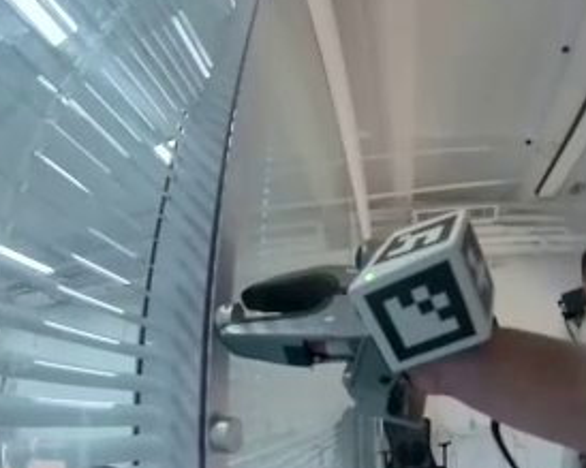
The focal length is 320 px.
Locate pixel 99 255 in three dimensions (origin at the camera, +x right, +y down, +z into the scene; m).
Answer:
(-0.130, 0.009, 0.204)

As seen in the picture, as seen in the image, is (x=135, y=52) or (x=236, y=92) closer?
(x=135, y=52)

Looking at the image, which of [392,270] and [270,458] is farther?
[270,458]

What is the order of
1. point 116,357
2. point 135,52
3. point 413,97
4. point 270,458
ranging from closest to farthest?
point 116,357
point 135,52
point 270,458
point 413,97

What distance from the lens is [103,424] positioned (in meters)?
0.17

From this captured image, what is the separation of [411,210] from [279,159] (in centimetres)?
297.8

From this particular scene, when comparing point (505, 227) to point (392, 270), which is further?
point (505, 227)

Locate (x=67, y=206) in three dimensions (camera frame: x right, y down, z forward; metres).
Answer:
(-0.140, -0.024, 0.187)

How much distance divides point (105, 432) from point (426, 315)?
0.21 meters

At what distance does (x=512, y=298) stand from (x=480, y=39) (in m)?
2.34

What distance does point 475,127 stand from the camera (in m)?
2.50

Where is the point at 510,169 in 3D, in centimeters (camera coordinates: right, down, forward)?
(201.4, -70.4, 277.1)

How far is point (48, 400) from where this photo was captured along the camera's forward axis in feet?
0.46

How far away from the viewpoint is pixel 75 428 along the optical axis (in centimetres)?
14.7

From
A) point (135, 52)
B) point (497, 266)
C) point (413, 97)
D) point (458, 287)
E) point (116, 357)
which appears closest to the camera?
point (458, 287)

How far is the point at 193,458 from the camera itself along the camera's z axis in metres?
0.21

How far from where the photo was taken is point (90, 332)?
18.2 centimetres

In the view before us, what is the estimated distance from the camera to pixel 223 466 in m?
0.22

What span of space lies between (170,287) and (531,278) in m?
3.66

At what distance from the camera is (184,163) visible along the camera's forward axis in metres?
0.31

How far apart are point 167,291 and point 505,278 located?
139.57 inches

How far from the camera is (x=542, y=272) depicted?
285.2 cm

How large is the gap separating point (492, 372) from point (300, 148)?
0.68 m
